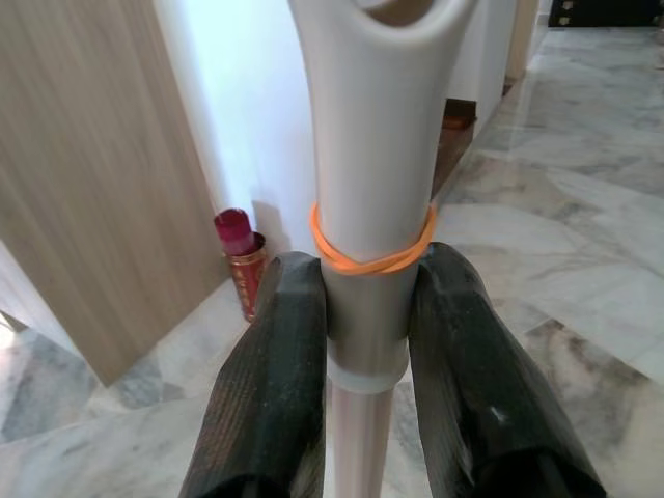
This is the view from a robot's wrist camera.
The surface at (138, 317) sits 103.3 centimetres from the camera.
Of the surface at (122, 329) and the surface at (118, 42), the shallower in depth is the surface at (118, 42).
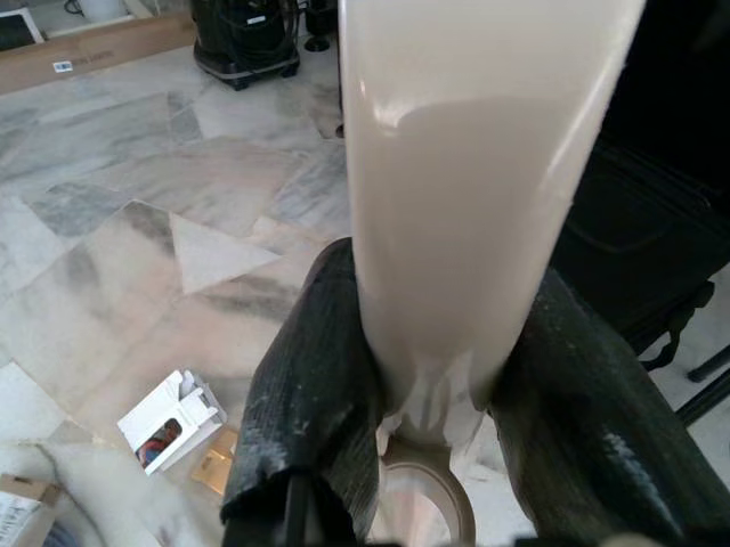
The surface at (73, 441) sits 78.2 centimetres from the camera.
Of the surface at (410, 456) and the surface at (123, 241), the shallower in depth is the surface at (410, 456).
